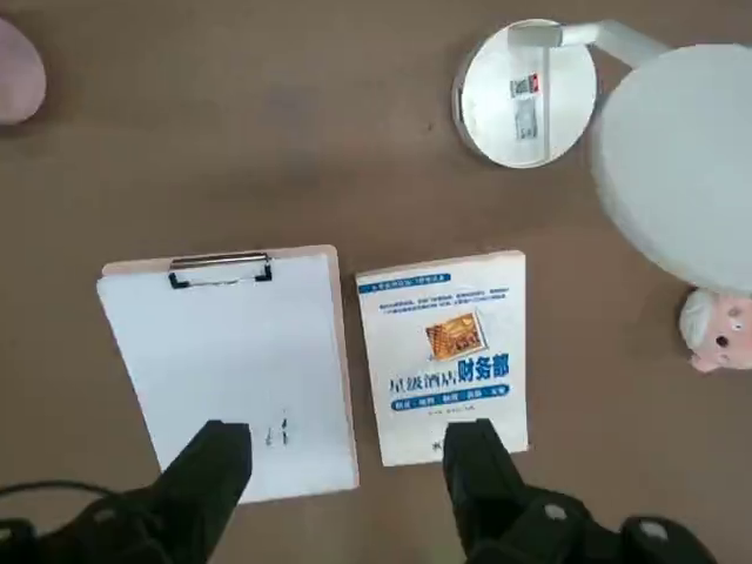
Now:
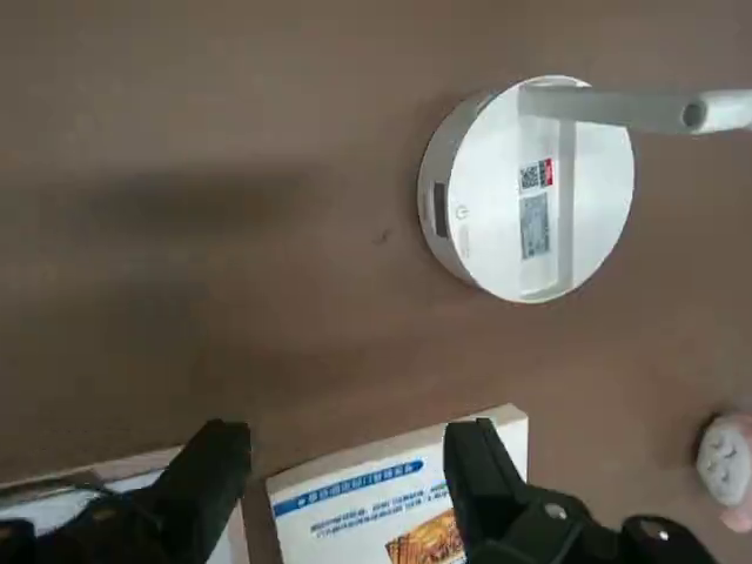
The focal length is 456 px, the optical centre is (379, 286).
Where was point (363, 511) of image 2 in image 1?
[412, 302]
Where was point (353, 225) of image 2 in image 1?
[411, 118]
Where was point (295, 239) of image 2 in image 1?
[377, 126]
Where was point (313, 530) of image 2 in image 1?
[380, 308]
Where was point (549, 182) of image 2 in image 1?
[535, 90]
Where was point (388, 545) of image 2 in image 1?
[427, 330]
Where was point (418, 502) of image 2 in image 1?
[448, 303]
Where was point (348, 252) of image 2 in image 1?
[408, 135]
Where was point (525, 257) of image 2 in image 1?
[519, 139]
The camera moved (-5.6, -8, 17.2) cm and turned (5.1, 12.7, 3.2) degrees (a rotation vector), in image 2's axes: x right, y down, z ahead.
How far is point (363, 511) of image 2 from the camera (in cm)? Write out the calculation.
In image 1: (412, 302)
Lens distortion: small
Corrected for the turn = (412, 302) rotated by (-5.1, -12.7, -3.2) degrees = (312, 344)
Disparity in y = 344 - 511 = -167 px
Pixels from centre = 344 - 286 = 58 px
Depth = (focal length * move down - pixels from centre * move ahead) / disparity = (456 * (-8) - 58 * 17.2) / (-167) = (-3648 - 997.6) / (-167) = -4645.6 / (-167) = 27.8 cm
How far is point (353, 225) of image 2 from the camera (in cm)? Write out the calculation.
In image 1: (411, 118)
Lens distortion: small
Corrected for the turn = (411, 118) rotated by (-5.1, -12.7, -3.2) degrees = (302, 163)
Disparity in y = 163 - 225 = -62 px
Pixels from centre = 163 - 286 = -123 px
Depth = (focal length * move down - pixels from centre * move ahead) / disparity = (456 * (-8) - (-123) * 17.2) / (-62) = (-3648 - (-2115.6)) / (-62) = -1532.4 / (-62) = 24.7 cm
